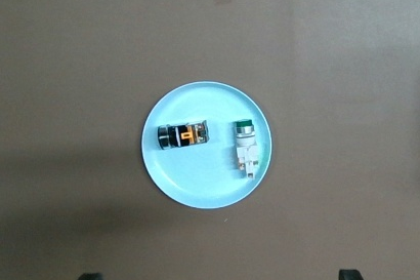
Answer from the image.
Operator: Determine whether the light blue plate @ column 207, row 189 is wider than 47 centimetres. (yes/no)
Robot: No
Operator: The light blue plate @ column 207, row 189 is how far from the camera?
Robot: Approximately 58.9 centimetres
